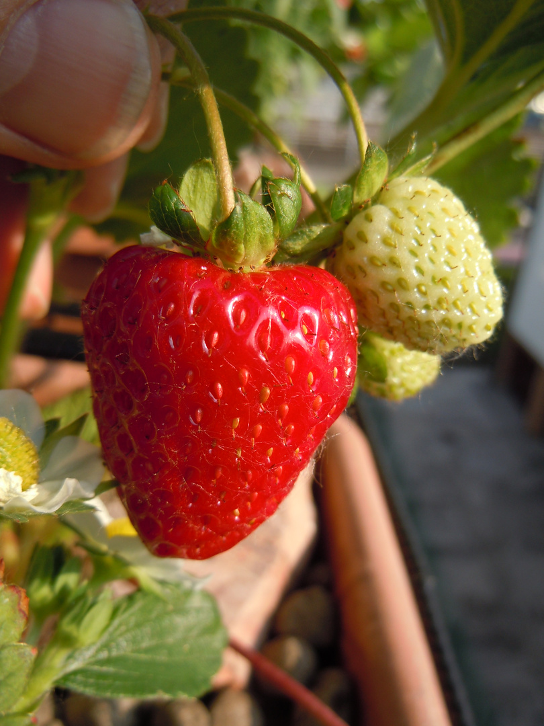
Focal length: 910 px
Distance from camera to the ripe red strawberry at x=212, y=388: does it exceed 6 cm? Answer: Yes
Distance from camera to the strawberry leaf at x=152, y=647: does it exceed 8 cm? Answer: Yes
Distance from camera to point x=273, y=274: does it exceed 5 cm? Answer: Yes
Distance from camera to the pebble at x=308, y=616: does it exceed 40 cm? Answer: No
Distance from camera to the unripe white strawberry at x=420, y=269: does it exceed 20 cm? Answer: No
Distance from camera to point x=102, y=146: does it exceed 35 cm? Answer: No
